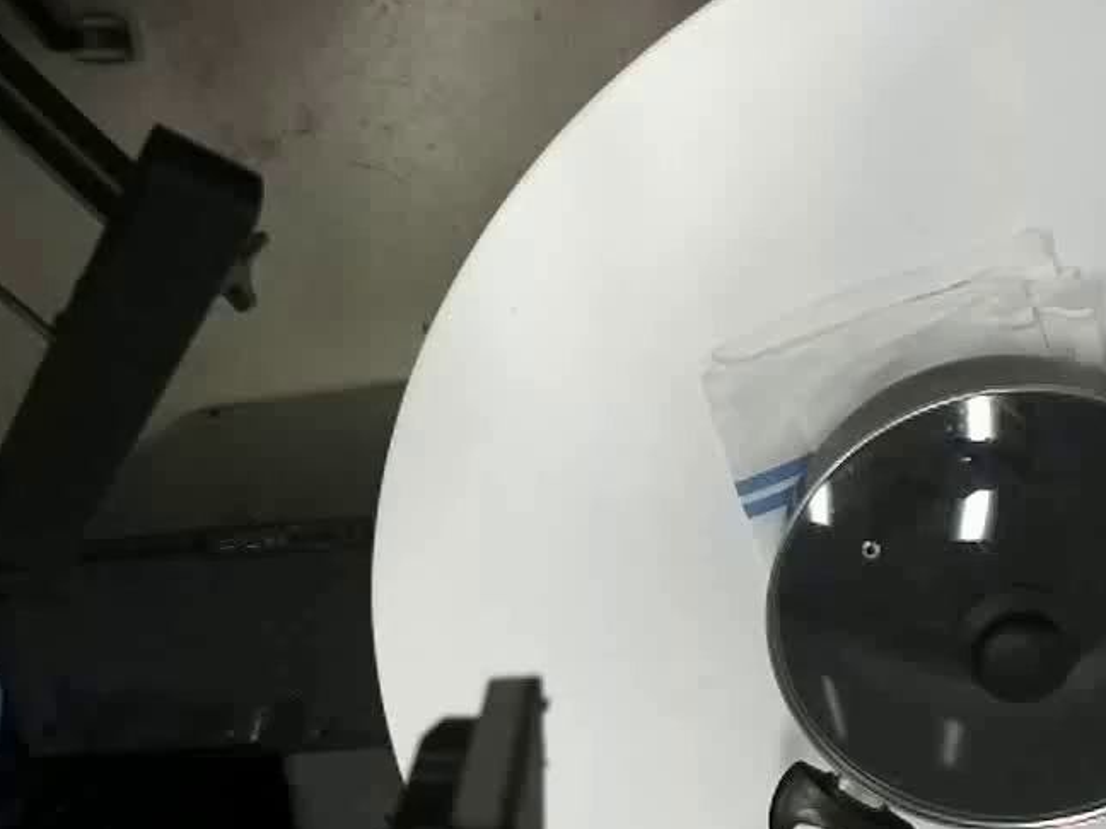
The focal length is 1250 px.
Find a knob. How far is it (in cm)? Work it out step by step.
Pixel: (1021, 652)
Endpoints: (988, 691), (1055, 624)
Span in pixels = √((1055 − 988)² + (691 − 624)²) = 95 px
Physical span ≈ 4.4 cm
Depth = focal length × physical span ÷ span in pixels = 1250 × 4.4 ÷ 95 = 57.9 cm
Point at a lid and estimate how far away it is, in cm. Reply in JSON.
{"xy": [1053, 512], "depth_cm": 61.8}
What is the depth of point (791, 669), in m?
0.69
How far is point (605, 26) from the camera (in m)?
1.50
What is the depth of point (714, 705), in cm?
82.8
